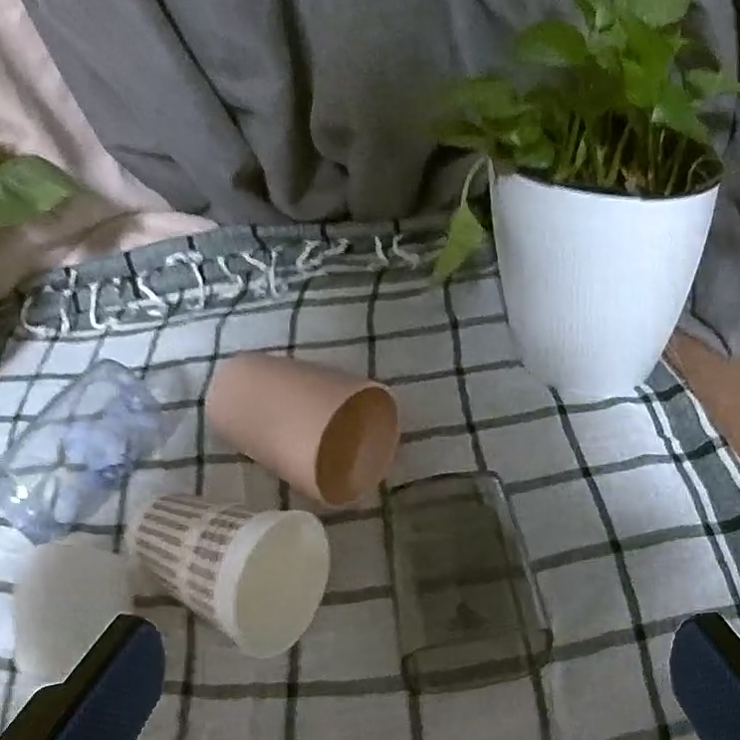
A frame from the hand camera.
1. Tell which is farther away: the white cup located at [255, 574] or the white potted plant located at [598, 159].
white potted plant
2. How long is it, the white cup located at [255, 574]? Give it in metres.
0.097
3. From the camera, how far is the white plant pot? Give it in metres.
0.314
